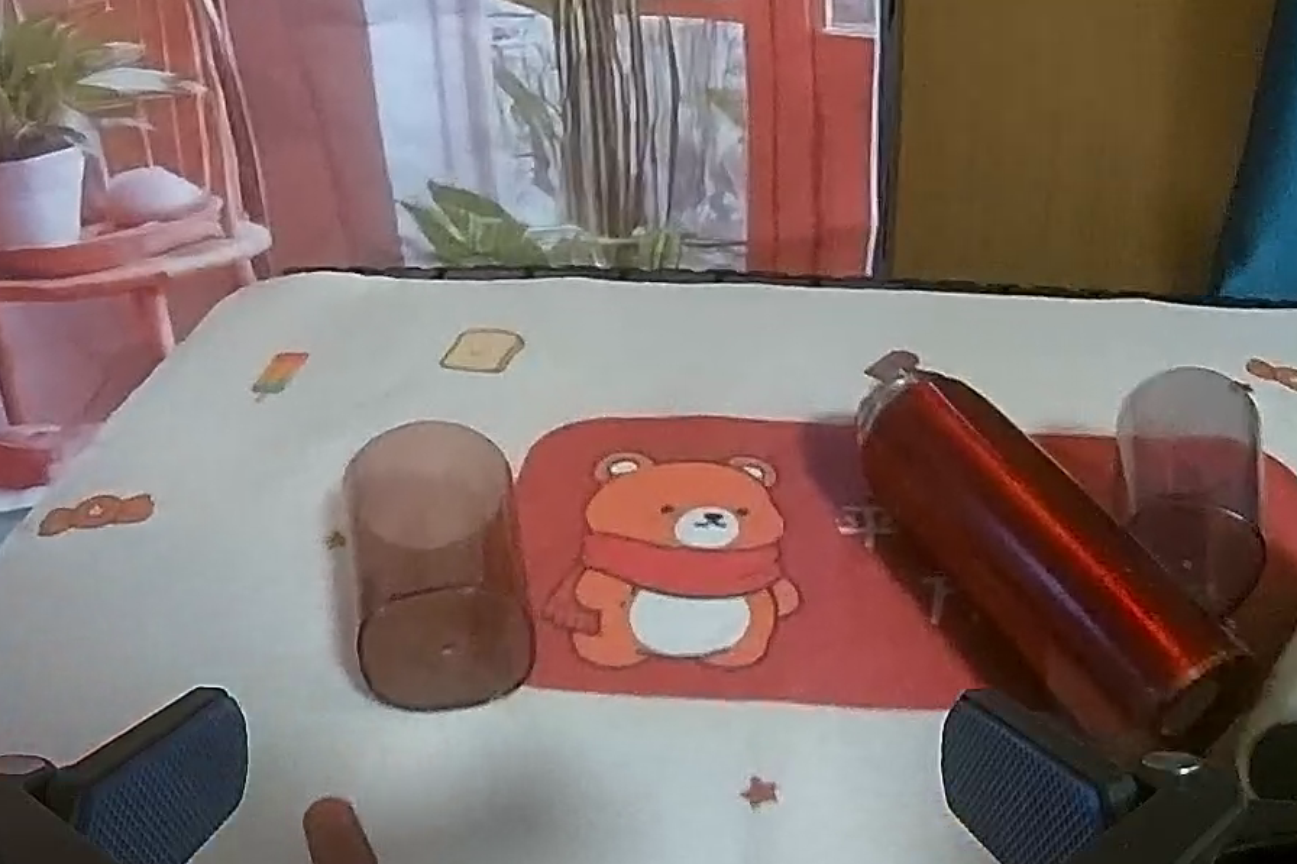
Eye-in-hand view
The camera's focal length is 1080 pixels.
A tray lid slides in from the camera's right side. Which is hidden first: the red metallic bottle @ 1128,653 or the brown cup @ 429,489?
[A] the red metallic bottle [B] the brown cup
[A]

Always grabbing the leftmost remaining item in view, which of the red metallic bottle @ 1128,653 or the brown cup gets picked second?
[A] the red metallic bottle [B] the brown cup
[A]

